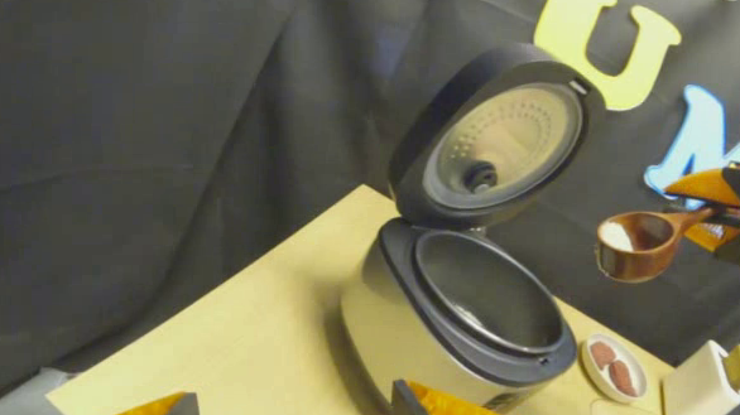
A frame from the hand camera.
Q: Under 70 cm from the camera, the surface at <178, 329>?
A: yes
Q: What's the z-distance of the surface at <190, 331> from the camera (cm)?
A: 40.4 cm
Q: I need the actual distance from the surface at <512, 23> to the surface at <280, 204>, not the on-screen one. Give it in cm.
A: 79.9 cm
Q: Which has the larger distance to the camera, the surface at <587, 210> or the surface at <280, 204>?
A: the surface at <280, 204>
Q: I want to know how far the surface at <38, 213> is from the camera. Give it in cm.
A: 55.3 cm
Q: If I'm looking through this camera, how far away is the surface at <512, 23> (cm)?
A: 79.4 cm
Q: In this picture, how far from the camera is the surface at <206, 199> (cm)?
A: 100.4 cm
